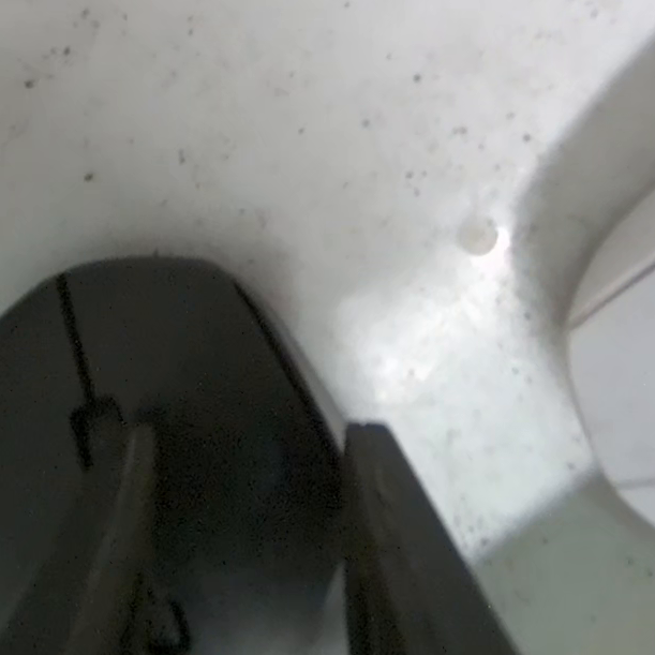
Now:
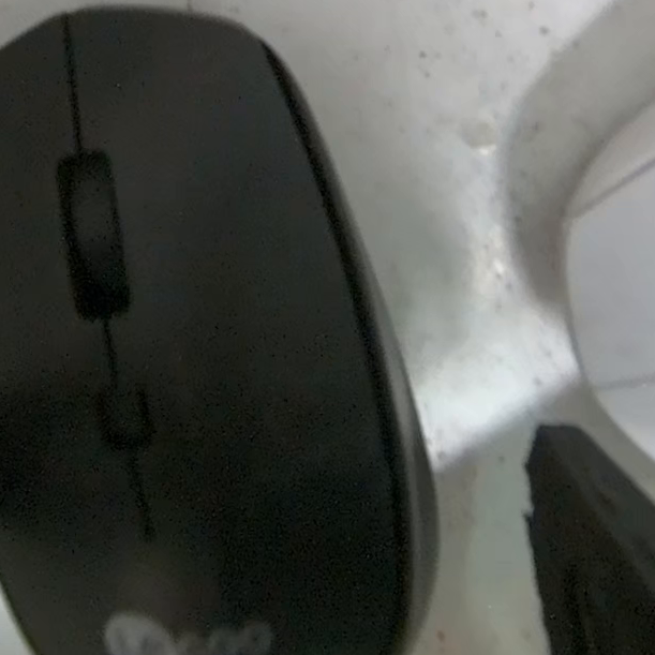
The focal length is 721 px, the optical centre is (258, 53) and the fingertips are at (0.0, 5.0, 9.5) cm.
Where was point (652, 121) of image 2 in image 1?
[640, 226]
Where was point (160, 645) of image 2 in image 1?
out of view
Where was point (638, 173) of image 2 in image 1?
[627, 285]
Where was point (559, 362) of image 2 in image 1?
[585, 451]
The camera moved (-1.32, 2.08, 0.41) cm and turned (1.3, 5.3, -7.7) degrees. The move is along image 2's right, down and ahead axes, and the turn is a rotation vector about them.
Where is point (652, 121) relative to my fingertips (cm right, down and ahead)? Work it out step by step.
Same point in image 1: (640, 226)
Lens distortion: small
Without the rotation = (640, 226) rotated by (-1.3, -5.3, 7.7) degrees = (534, 279)
Parallax in y = 279 - 121 = 158 px
Pixels from centre = 279 - 53 = 226 px
Depth = (focal length * move down - pixels from centre * move ahead) / parallax = (721 * 2.08 - 226 * 0.41) / 158 = (1499.68 - 92.66) / 158 = 1407.02 / 158 = 8.9 cm
Right of the camera = (x - centre x) * depth / focal length = (652 - 258) * 8.9 / 721 = 4.9 cm
Down from the camera = (y - centre y) * depth / focal length = (121 - 53) * 8.9 / 721 = 0.8 cm
Offset = (right, down, depth) - fingertips = (4.9, 0.8, 8.9) - (0.0, 5.0, 9.5) = (4.9, -4.2, -0.6) cm
Would closing now pinch that exact spot? no
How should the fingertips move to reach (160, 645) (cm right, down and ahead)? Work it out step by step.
Same point in image 1: out of view, so can't triangulate
Depth by eye ~ 8.8 cm
Right of the camera ~ -1.2 cm
Down from the camera ~ 6.8 cm
Offset = (right, down, depth) - fingertips = (-1.2, 6.8, 8.8) - (0.0, 5.0, 9.5) = (-1.2, 1.8, -0.7) cm
Would closing now pinch that exact spot? maybe
